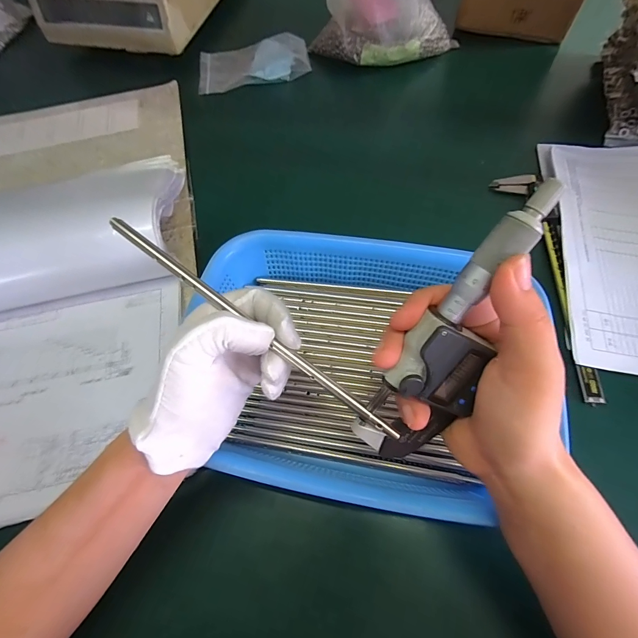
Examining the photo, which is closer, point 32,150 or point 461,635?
point 461,635

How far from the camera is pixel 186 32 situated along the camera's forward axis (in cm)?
55.2

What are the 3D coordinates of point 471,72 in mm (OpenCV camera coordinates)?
(268, -434, 602)

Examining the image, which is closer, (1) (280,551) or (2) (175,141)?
(1) (280,551)

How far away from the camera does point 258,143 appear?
0.604 metres

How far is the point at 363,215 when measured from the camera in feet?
2.575

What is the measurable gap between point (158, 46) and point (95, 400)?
0.571 metres

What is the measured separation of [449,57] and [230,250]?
564 millimetres

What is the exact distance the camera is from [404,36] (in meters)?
0.504

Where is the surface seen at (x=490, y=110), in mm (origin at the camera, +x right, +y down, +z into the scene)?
(319, -390, 637)

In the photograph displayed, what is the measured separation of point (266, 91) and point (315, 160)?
0.158m

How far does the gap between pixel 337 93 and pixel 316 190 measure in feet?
0.580

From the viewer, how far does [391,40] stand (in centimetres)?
50.6

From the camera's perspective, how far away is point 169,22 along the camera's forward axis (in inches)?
20.56

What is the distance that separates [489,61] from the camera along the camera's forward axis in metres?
0.585

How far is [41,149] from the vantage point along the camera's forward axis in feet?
1.602

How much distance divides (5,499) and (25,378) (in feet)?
0.352

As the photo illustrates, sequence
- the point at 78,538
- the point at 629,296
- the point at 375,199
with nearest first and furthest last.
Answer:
1. the point at 78,538
2. the point at 629,296
3. the point at 375,199

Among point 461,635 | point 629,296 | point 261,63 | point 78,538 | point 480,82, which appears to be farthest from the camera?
point 480,82

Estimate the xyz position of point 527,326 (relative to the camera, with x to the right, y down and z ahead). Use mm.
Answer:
(87, 3, 143)

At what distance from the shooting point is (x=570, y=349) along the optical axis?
1.060 ft

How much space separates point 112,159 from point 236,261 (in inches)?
11.89

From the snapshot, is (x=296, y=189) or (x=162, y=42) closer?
(x=162, y=42)
